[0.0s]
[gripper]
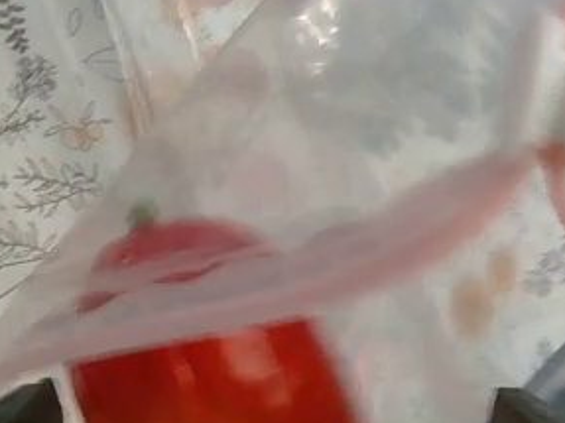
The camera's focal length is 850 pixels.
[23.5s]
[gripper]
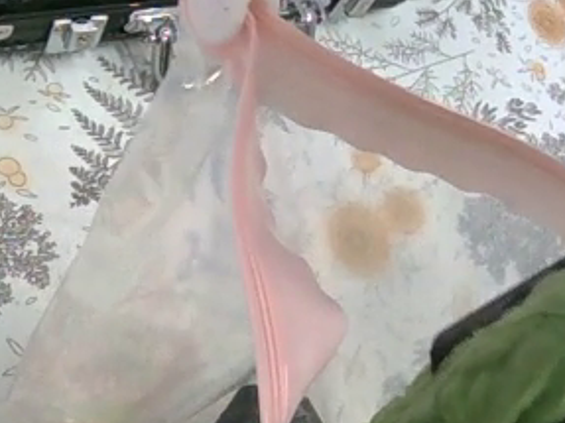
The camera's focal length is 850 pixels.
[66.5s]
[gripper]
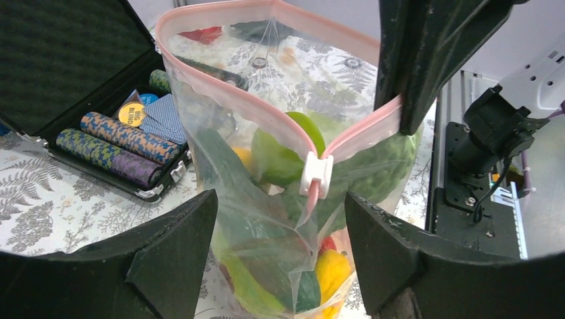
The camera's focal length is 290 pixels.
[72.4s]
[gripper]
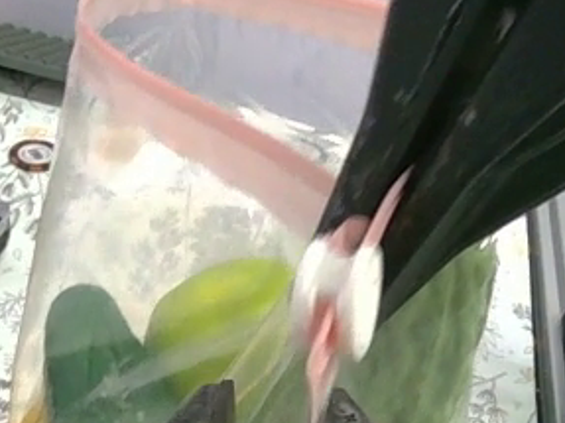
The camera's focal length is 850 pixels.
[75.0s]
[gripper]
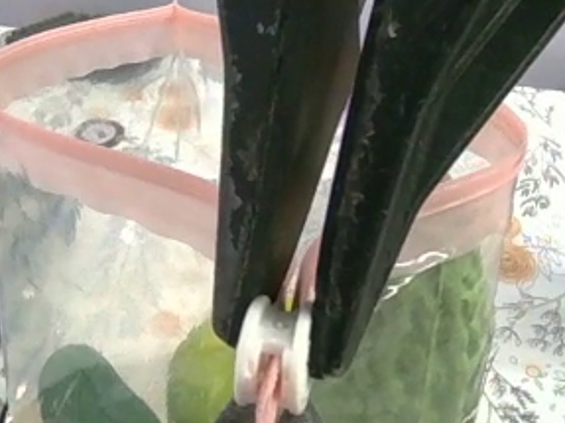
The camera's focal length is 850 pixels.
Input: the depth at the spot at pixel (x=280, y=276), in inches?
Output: 4.7 inches.
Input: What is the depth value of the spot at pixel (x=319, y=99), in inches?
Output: 4.6 inches.
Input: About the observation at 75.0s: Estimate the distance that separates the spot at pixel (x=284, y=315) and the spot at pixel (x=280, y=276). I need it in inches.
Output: 0.2 inches.
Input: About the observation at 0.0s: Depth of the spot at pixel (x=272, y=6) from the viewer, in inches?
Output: 17.1 inches.
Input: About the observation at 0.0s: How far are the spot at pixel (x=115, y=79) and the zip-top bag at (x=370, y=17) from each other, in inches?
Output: 6.7 inches.
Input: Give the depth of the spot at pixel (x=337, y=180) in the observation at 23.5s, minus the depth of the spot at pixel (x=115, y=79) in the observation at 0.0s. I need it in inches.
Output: 5.0 inches.
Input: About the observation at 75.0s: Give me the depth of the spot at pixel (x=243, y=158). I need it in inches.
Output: 4.3 inches.
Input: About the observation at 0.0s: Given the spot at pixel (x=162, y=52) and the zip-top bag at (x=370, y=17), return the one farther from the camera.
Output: The zip-top bag at (x=370, y=17).
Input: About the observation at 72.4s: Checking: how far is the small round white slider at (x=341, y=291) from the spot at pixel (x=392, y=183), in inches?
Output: 1.2 inches.
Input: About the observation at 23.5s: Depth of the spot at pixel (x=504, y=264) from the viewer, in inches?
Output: 21.1 inches.
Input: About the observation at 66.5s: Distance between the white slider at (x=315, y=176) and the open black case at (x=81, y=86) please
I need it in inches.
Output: 21.6 inches.
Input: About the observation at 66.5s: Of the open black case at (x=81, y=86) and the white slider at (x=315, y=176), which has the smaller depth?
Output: The white slider.
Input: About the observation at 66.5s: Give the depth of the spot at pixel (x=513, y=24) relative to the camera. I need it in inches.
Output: 23.3 inches.
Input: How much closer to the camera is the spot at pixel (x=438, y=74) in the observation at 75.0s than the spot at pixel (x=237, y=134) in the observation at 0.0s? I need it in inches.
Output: 12.2 inches.
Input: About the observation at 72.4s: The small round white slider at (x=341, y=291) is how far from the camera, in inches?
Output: 4.5 inches.
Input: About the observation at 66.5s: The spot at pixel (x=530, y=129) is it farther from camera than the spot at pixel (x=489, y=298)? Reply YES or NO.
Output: YES.
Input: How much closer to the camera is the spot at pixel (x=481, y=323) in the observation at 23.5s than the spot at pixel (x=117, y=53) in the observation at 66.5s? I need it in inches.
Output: 16.4 inches.
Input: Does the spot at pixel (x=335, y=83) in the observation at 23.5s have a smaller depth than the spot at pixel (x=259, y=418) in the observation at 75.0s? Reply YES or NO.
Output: NO.
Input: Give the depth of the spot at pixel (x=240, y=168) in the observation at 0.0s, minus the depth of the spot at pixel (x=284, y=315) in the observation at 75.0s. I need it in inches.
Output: 11.3 inches.
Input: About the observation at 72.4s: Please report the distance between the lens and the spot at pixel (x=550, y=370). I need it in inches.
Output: 22.7 inches.
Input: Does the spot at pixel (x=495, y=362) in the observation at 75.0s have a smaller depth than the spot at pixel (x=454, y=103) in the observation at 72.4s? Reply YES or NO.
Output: NO.
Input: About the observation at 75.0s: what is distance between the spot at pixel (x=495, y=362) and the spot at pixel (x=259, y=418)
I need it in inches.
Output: 17.1 inches.
